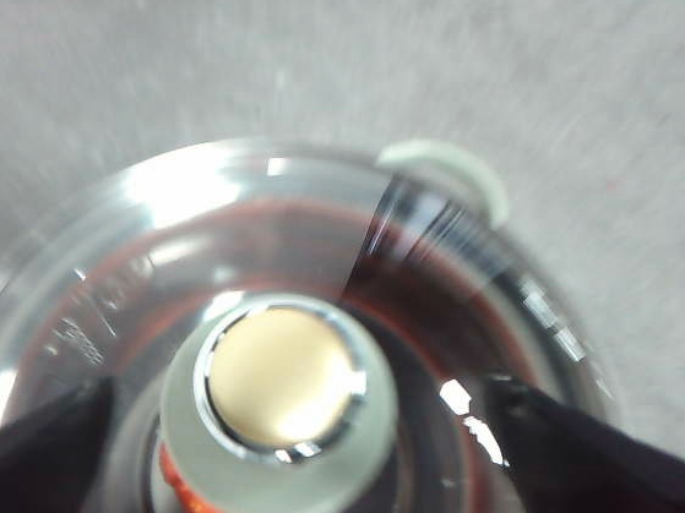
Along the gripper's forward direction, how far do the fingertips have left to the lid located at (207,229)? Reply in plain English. Along the tool axis, the lid located at (207,229) sits beyond the tool tip by 13.6 centimeters.
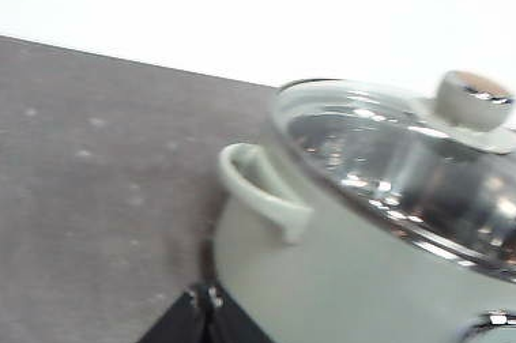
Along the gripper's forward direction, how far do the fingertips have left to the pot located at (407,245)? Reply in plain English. Along the tool axis, the pot located at (407,245) sits beyond the tool tip by 16.4 centimeters.
